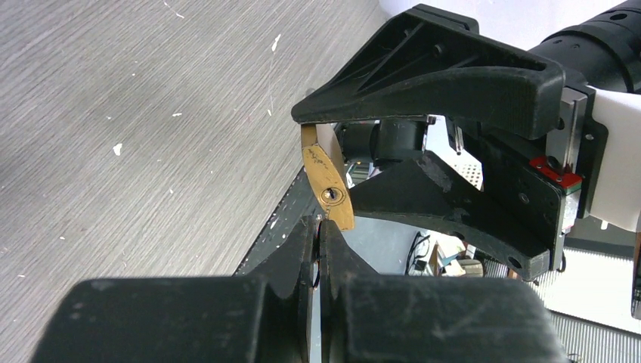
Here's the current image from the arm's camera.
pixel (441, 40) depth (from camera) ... 0.142 meters
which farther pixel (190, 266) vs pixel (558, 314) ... Pixel (558, 314)
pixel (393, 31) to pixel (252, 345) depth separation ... 0.136 meters
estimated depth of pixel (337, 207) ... 0.189 meters
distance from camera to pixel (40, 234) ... 0.248 meters
